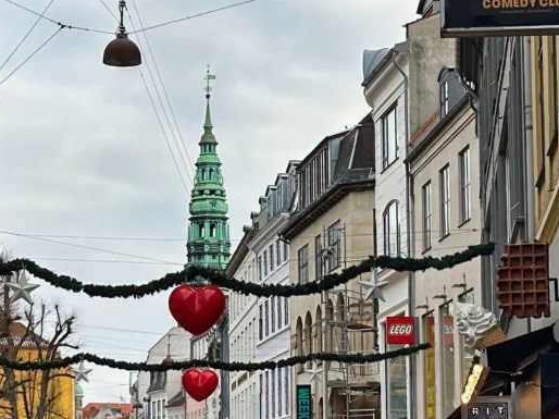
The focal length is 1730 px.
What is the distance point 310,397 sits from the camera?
63.2 m

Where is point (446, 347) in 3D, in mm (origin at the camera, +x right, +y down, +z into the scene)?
(4394, 3639, 45687)

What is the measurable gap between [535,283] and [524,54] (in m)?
5.63

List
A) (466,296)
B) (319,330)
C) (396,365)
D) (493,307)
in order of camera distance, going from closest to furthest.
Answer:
1. (493,307)
2. (466,296)
3. (396,365)
4. (319,330)

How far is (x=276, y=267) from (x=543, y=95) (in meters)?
57.5

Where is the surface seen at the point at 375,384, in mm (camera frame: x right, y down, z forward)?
(3095, 5635, 55720)

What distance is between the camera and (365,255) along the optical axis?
191 ft

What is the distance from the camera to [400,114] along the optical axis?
52.7m

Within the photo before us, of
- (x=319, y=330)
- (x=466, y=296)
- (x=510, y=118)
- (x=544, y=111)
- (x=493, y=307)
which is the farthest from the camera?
(x=319, y=330)

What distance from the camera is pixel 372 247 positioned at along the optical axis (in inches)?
2329

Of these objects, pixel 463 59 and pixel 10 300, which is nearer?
pixel 463 59

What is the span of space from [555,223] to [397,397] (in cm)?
3126

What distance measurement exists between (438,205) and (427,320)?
316 centimetres

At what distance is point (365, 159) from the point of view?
61456mm

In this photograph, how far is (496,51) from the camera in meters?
31.2

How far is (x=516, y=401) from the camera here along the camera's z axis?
2080 centimetres

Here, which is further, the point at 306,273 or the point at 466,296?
the point at 306,273

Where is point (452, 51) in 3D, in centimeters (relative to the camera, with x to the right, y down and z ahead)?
(502, -457, 5039)

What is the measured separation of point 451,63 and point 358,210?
10.3 metres

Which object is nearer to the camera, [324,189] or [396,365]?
[396,365]

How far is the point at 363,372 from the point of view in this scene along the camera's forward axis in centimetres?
5649

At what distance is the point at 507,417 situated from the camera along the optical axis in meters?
20.0

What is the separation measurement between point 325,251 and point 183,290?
123 feet
